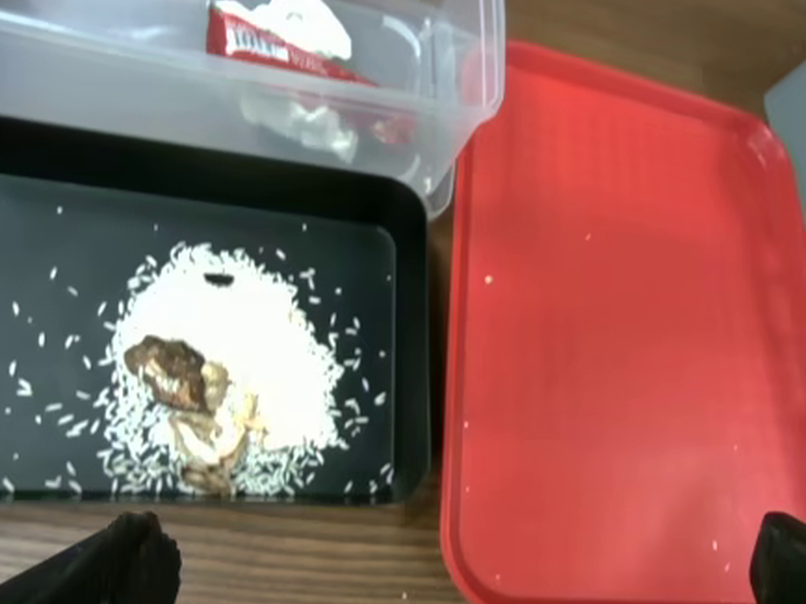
how far r the fingers from the black tray at (8, 197)
(in centimeters) Leave out the unit.
34.4

How far must I push the gripper forward so the fingertips line up with the red tray at (643, 424), in centimeters? Leave out the unit.
25.5

Check whether the red tray at (643, 424) lies right of the TCP.
Yes

